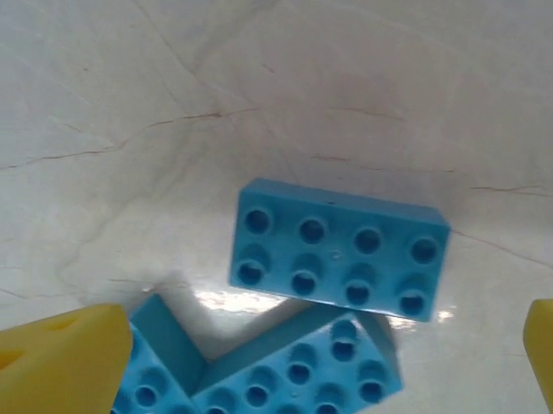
<question>Is the blue brick located at (359, 252) within a radius of 4.6 cm around the gripper fingertips?
A. Yes
B. No</question>
<answer>A.</answer>
